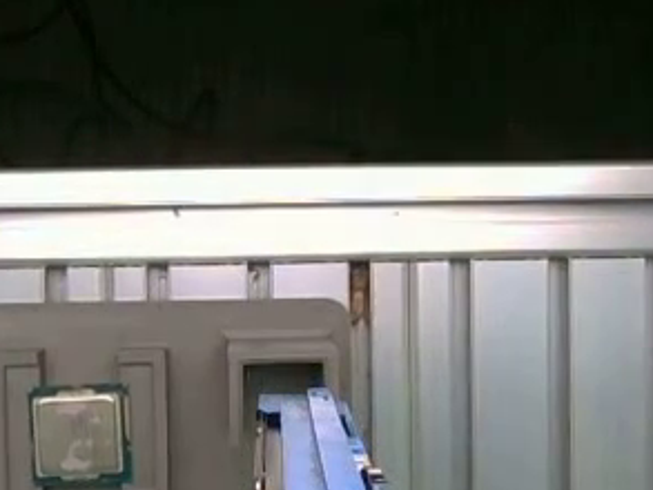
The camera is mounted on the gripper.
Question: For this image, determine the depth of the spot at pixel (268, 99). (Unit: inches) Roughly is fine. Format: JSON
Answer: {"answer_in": 47}

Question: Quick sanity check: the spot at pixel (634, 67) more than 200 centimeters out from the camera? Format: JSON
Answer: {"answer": false}

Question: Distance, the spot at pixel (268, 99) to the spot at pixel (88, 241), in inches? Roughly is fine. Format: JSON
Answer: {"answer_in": 34}

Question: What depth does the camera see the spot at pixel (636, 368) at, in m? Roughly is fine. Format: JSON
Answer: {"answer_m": 0.36}

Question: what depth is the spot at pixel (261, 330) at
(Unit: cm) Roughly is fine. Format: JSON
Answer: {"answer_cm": 33}

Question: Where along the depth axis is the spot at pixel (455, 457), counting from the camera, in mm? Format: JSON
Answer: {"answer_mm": 357}

